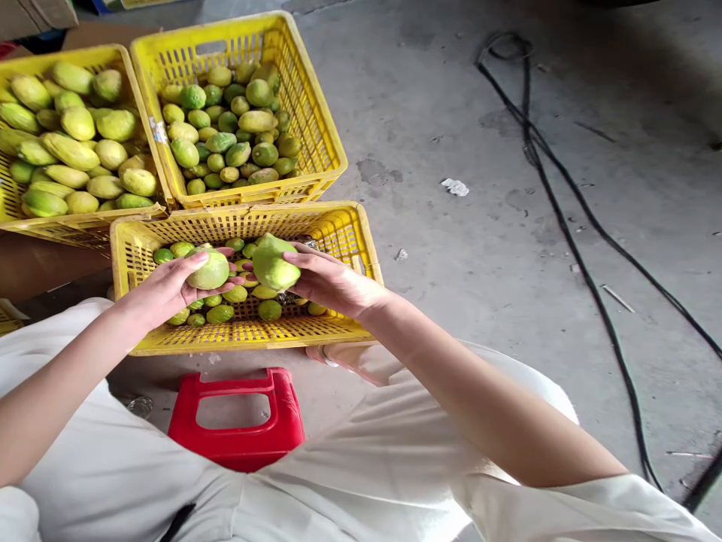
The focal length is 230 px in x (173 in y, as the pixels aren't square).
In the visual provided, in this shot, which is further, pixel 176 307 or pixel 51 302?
pixel 51 302

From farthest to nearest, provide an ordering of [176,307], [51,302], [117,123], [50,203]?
[51,302] > [117,123] > [50,203] > [176,307]

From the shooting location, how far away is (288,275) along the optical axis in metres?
0.24

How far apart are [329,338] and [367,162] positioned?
2.297ft

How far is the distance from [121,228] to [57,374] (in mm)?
367

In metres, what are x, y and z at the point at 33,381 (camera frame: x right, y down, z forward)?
(-0.250, 0.127, 0.095)

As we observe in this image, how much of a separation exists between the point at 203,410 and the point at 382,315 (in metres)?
0.69

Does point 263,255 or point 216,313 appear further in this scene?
point 216,313

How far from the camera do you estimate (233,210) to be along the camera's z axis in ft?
1.30

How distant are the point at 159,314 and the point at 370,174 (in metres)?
0.81

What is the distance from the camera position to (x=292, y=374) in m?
0.66

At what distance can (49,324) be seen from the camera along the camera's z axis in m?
0.18

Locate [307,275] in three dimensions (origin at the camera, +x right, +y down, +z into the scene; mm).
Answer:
(-55, 7, 281)

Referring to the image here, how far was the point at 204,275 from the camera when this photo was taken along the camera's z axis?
0.19 metres

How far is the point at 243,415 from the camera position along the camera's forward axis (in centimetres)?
60.2

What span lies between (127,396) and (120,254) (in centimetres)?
57.6

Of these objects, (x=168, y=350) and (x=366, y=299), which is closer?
(x=366, y=299)

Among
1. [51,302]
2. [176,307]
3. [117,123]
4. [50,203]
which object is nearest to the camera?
[176,307]

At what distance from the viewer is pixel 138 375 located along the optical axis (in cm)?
47.5

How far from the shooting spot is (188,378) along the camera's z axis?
0.52m

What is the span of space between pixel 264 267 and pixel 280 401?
479mm

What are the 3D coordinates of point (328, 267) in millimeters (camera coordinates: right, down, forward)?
(-25, -5, 230)

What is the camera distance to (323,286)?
0.28 m
